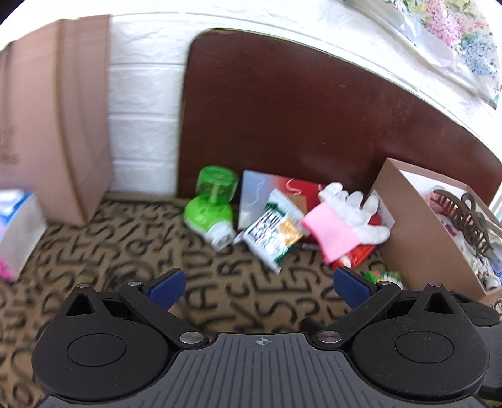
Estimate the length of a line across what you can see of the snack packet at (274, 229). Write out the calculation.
True span ≈ 5.0 cm
Edges: (259, 217), (294, 244)
Span in the image = √((294 − 259)² + (244 − 217)²) = 44 px
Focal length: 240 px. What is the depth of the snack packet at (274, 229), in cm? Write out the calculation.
Depth = focal length × true span / span in the image = 240 × 5.0 / 44 = 27.3 cm
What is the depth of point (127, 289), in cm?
8.3
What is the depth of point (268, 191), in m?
0.324
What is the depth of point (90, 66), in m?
0.175
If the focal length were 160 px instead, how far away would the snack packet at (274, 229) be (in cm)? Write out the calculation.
Depth = focal length × true span / span in the image = 160 × 5.0 / 44 = 18.2 cm
